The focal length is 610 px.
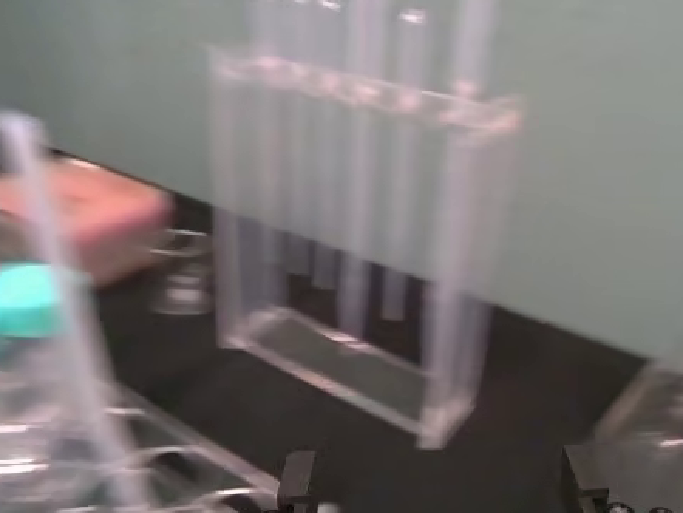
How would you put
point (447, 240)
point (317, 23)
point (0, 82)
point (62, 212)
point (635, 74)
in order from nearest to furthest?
point (447, 240), point (62, 212), point (635, 74), point (317, 23), point (0, 82)

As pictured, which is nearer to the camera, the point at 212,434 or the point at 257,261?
the point at 212,434

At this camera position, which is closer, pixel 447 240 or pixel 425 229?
pixel 447 240

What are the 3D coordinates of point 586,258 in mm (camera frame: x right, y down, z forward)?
(283, 3, 679)

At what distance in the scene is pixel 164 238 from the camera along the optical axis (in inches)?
17.81

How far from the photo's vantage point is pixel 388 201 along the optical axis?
0.78 m

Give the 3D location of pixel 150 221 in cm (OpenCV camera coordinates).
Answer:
(-15.0, -2.8, 49.9)

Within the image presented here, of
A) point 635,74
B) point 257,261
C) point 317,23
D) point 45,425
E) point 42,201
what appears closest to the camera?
point 42,201

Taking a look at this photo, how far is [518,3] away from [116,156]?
78.0 cm

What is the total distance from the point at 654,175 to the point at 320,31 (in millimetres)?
442

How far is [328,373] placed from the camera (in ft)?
1.26

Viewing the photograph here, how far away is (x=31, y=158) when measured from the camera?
0.531 ft

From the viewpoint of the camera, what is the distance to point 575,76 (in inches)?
24.22

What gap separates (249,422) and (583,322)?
49.6 centimetres

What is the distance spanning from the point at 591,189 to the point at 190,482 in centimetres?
51.9

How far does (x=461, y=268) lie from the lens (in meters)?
0.29

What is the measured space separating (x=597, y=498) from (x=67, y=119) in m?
1.22

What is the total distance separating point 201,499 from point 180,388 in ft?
0.28

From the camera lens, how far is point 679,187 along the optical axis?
0.59 metres

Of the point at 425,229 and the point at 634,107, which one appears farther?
the point at 425,229

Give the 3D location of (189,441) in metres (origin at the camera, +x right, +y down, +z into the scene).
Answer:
(-0.082, 0.100, 0.339)

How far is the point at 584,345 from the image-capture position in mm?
419

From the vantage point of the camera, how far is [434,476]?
0.32 metres
